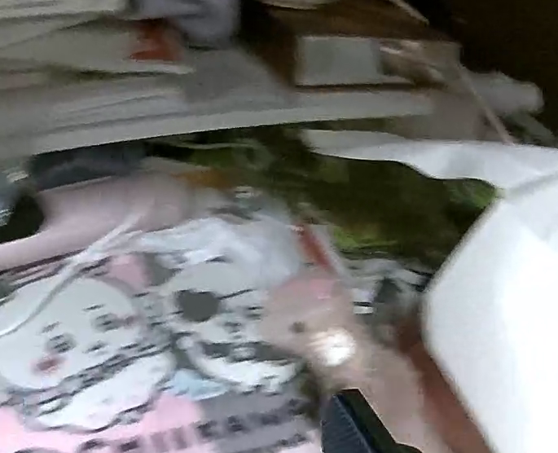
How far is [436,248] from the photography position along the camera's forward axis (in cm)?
37.2

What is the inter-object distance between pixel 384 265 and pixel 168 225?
0.166 metres

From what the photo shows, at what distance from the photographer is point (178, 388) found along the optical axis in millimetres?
248

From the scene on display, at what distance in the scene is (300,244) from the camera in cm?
37.2

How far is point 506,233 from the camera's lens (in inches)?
8.40

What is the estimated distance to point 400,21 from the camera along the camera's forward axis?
0.414 m

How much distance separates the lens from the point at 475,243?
8.76 inches

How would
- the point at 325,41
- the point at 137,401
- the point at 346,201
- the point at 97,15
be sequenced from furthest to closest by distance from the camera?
the point at 346,201 > the point at 325,41 > the point at 97,15 > the point at 137,401

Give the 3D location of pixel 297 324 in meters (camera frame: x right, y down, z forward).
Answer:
(0.011, 0.052, 0.266)

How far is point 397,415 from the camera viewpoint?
0.762 feet

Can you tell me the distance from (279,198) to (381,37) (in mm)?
153

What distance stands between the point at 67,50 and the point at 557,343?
1.028ft

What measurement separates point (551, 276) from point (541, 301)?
0.039ft

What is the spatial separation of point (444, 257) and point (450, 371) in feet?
0.544

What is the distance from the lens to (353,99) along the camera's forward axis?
1.249ft

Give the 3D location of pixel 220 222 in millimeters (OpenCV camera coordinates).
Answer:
(-41, -3, 347)

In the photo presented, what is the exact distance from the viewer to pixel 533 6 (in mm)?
621

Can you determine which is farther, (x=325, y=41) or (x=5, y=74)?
(x=325, y=41)

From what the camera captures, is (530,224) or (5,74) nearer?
(530,224)

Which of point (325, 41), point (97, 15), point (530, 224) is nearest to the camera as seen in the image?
point (530, 224)

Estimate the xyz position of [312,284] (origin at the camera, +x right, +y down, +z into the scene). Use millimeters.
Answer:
(19, 32, 280)

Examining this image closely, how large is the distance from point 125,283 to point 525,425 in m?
0.234

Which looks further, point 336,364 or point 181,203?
point 181,203
